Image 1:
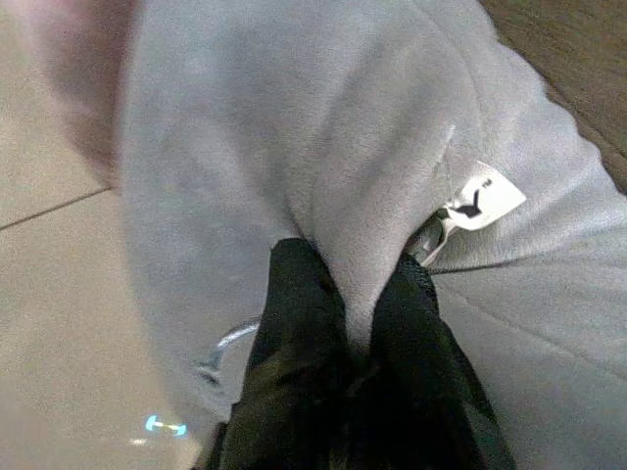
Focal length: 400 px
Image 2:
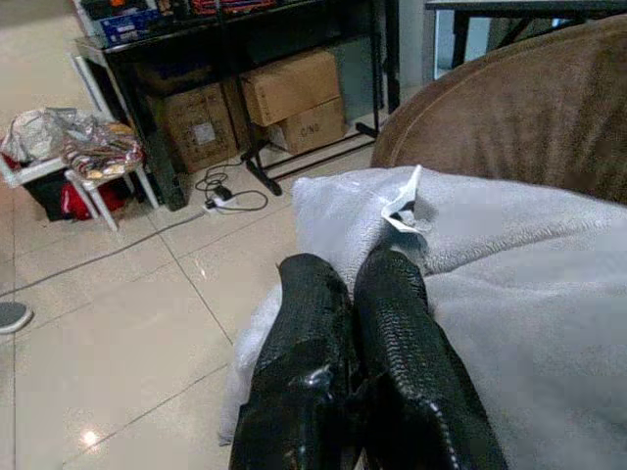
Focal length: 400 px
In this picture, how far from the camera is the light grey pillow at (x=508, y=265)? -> The depth is 0.091m.
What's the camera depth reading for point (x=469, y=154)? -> It's about 0.622m away.
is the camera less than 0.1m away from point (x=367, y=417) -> Yes
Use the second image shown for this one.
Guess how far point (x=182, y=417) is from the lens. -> About 0.905m.
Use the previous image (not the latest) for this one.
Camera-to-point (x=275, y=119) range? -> That's 0.094m.
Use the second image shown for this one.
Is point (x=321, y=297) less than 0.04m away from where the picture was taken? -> No
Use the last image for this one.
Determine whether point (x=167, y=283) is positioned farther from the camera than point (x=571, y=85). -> Yes
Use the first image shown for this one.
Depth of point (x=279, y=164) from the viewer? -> Roughly 0.095m from the viewpoint.
